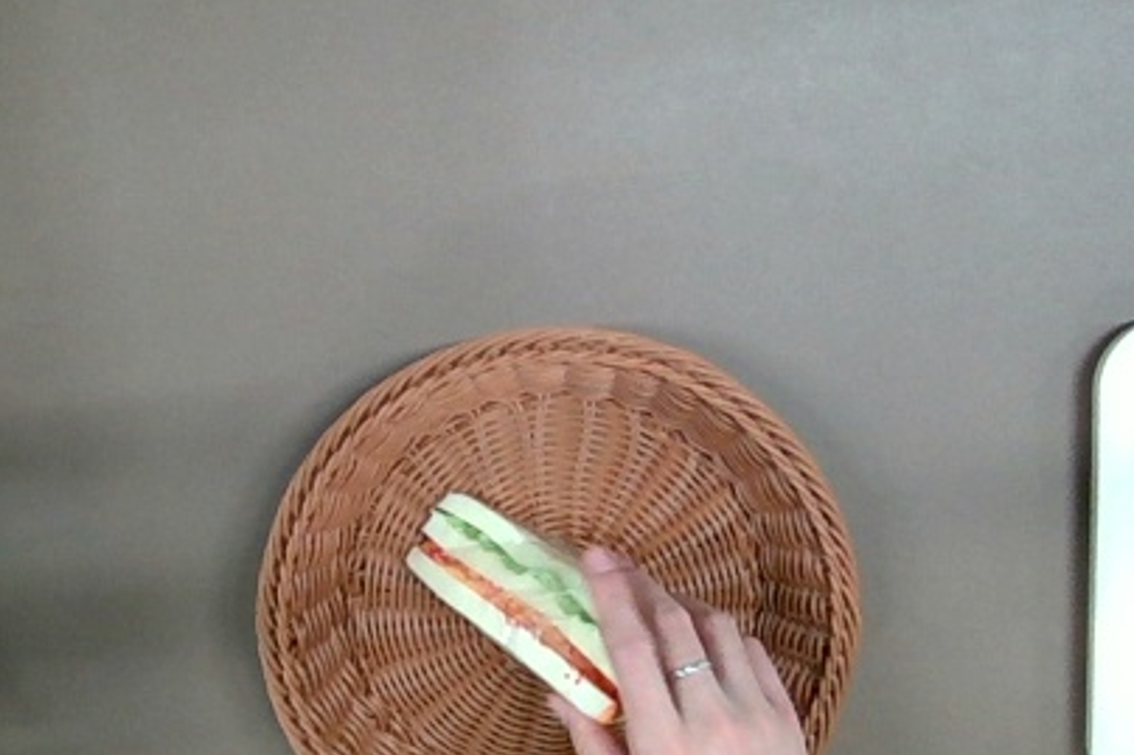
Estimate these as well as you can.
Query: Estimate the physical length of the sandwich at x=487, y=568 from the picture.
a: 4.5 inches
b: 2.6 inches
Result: a
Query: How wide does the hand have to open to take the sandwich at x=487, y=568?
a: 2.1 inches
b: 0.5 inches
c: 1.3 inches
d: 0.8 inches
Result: a
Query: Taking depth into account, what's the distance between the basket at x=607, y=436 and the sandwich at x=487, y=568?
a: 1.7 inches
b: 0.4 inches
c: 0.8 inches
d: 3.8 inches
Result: d
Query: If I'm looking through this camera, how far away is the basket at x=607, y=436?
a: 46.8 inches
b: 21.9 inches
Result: b
